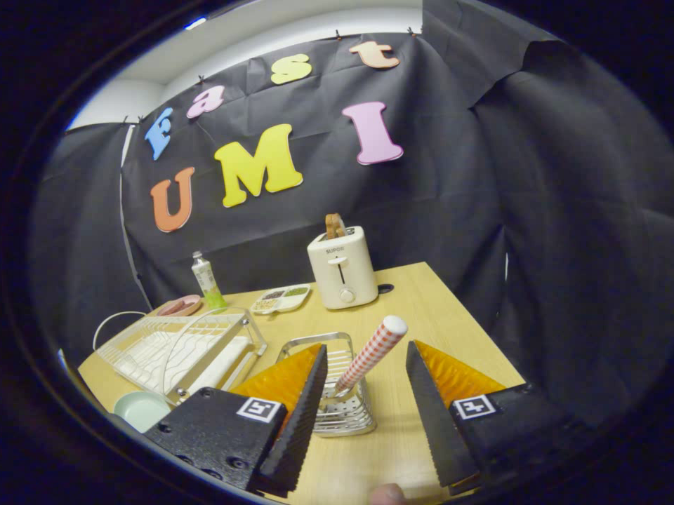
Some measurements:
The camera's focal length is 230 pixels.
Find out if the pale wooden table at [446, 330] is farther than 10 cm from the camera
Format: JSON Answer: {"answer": true}
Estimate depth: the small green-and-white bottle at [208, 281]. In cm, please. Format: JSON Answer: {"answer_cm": 59.9}
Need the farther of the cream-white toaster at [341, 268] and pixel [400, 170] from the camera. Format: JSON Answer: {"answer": "pixel [400, 170]"}
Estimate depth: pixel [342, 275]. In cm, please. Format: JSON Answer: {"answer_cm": 43.9}
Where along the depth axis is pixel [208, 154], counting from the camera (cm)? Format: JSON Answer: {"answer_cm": 73.3}
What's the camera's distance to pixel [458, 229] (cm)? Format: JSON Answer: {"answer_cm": 64.0}
